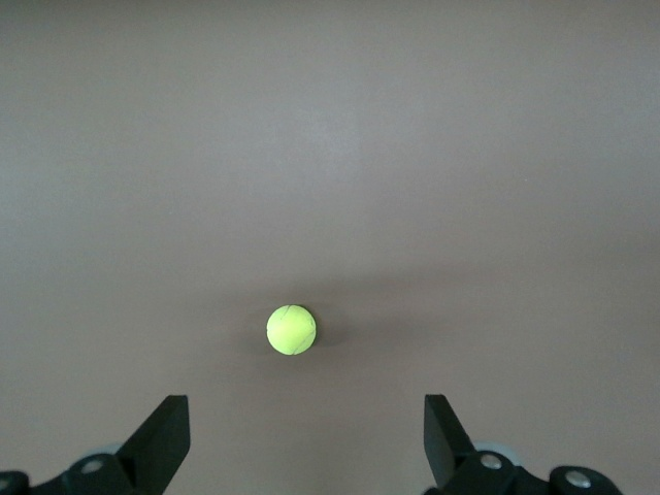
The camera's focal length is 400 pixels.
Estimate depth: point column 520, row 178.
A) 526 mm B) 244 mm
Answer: A
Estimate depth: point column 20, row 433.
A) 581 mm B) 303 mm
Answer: A
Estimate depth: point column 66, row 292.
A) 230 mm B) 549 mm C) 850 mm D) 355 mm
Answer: B
